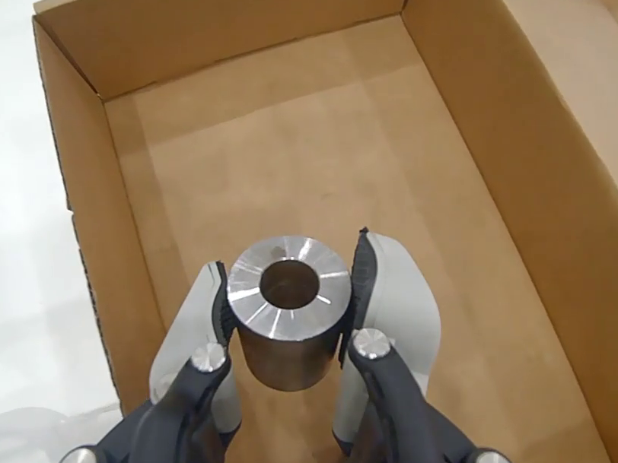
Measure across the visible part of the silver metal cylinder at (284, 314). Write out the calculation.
Physical span ≈ 3.5 cm
Opposite edges: (237, 328), (350, 295)
Apparent span = √((350 − 237)² + (328 − 295)²) = 118 px
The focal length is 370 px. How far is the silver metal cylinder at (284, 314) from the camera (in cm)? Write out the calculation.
Depth = focal length × physical span / apparent span = 370 × 3.5 / 118 = 11.0 cm
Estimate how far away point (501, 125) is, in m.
0.187
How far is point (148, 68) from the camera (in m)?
0.211
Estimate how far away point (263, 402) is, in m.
0.186
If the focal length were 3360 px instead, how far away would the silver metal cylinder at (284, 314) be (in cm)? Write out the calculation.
Depth = focal length × physical span / apparent span = 3360 × 3.5 / 118 = 99.7 cm
